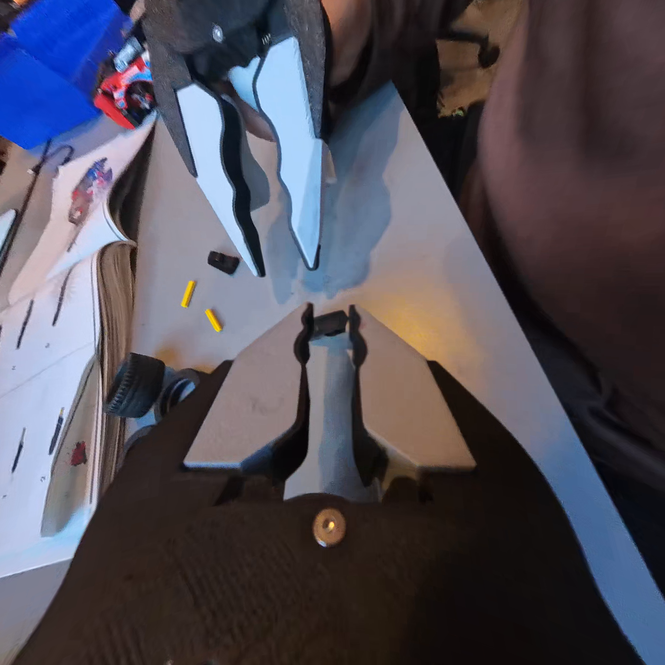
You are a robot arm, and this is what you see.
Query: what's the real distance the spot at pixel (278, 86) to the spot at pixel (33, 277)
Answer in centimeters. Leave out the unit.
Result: 39.2
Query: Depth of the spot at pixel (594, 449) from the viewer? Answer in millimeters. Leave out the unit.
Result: 145
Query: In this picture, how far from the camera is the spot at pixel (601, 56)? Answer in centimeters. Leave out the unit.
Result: 9.8
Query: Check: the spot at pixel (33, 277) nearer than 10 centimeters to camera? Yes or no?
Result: no
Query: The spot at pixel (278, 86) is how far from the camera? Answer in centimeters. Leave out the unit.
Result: 13.2
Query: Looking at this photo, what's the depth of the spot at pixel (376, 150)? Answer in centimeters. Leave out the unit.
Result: 21.3
